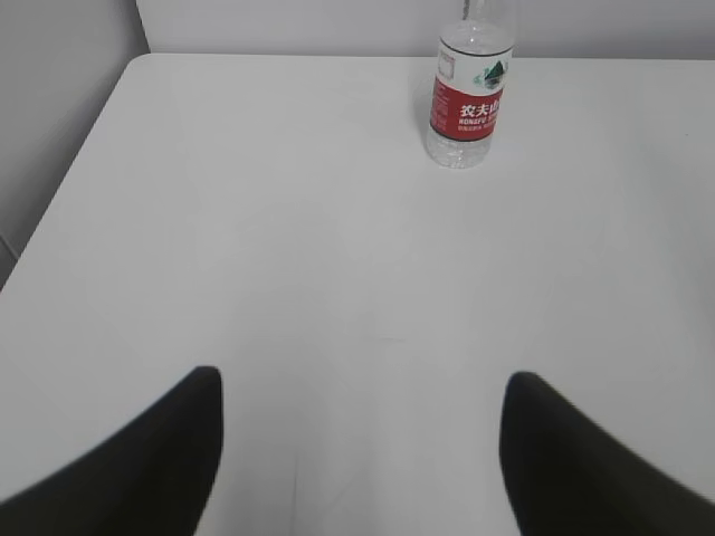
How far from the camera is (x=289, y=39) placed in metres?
0.72

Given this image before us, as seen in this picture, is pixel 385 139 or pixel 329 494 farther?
pixel 385 139

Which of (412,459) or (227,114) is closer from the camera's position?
(412,459)

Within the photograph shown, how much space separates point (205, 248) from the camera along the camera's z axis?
18.61 inches

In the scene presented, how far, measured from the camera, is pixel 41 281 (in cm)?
44.5

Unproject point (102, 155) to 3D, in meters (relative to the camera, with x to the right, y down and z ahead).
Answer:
(-0.259, -0.096, 0.563)

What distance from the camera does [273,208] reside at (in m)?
0.51

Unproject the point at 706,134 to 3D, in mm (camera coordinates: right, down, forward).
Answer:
(370, -122, 588)

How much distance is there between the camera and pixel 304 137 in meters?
0.59

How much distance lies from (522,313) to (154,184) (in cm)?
35.7

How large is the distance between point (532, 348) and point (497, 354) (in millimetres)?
26

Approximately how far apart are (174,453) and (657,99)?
688 millimetres

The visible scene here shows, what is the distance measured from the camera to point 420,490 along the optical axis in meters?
0.34

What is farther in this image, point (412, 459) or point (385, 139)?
point (385, 139)

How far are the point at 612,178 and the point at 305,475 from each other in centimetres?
40.1

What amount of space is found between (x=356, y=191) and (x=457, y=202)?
96 mm

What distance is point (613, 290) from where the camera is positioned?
0.44 metres

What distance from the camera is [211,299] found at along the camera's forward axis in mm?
434

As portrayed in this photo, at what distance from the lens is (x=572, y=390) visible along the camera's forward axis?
1.249 ft

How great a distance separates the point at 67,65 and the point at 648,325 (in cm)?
61.1

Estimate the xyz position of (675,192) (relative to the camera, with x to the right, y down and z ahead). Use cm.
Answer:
(29.9, -5.4, 52.1)
